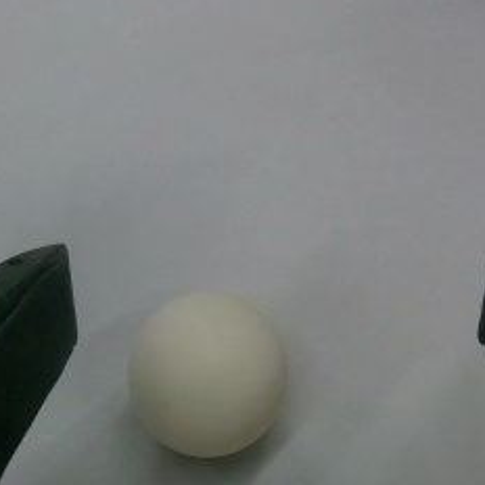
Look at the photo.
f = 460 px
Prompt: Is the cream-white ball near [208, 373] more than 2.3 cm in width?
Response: yes

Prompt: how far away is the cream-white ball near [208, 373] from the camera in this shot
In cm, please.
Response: The cream-white ball near [208, 373] sits about 10.1 cm away.

